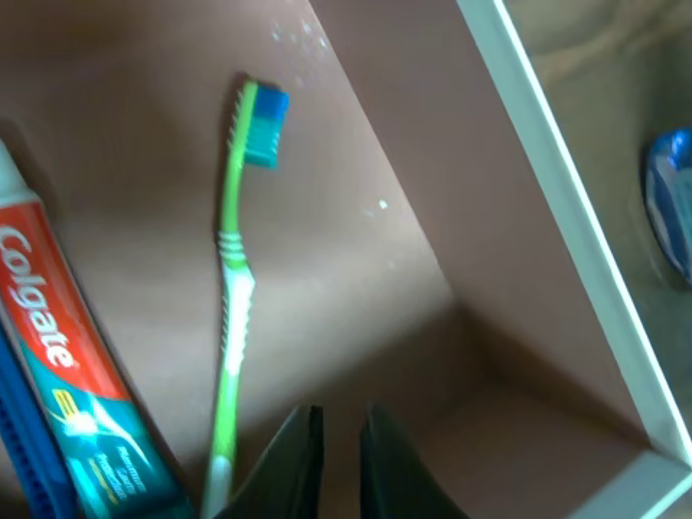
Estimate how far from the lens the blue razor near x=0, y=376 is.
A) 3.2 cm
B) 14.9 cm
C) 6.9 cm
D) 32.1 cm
B
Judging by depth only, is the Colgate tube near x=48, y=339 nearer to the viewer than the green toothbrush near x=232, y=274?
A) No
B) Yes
B
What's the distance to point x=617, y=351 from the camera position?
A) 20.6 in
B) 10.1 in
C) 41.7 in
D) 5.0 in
D
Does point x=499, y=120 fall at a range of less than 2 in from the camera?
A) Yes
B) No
B
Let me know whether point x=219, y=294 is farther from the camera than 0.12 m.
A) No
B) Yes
B
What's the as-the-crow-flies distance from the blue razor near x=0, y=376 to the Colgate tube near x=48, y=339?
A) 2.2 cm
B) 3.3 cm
A
